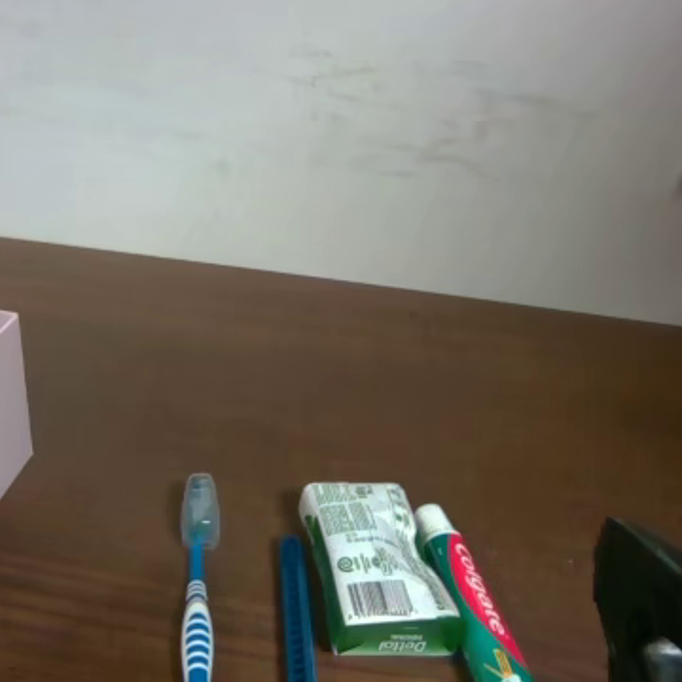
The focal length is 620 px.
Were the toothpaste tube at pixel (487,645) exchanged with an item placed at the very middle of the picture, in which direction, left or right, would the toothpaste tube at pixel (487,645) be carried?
left

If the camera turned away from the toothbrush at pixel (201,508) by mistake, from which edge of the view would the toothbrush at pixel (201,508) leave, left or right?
left

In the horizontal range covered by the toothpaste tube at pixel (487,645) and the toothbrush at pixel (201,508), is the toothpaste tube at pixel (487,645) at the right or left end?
right

